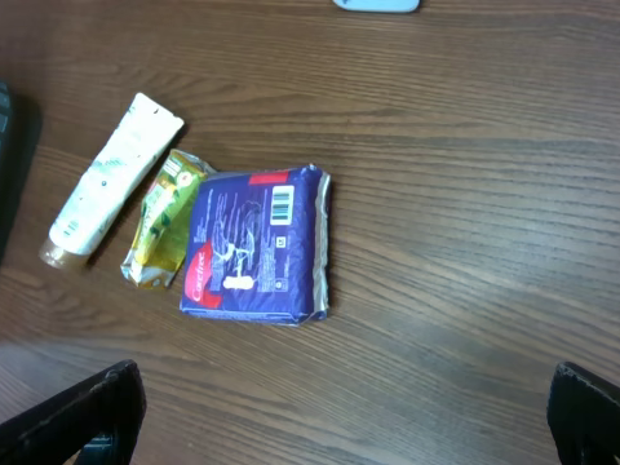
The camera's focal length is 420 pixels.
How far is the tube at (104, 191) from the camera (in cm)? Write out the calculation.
Actual size ≈ 20.7 cm
Edge pixels: (55, 266), (161, 107)
Size in the image = sqrt((161 - 55)^2 + (266 - 107)^2) = 191 px
Depth = focal length * actual size / size in the image = 420 * 20.7 / 191 = 45.5 cm
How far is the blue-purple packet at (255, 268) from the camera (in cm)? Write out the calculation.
Actual size ≈ 12.3 cm
Edge pixels: (254, 321), (257, 174)
Size in the image = sqrt((257 - 254)^2 + (321 - 174)^2) = 147 px
Depth = focal length * actual size / size in the image = 420 * 12.3 / 147 = 35.1 cm
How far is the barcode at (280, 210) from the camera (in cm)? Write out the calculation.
Actual size ≈ 3.2 cm
Edge pixels: (280, 225), (282, 187)
Size in the image = sqrt((282 - 280)^2 + (225 - 187)^2) = 38 px
Depth = focal length * actual size / size in the image = 420 * 3.2 / 38 = 35.4 cm
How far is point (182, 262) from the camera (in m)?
0.445
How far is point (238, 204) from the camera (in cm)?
35.7
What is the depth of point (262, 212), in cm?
34.6
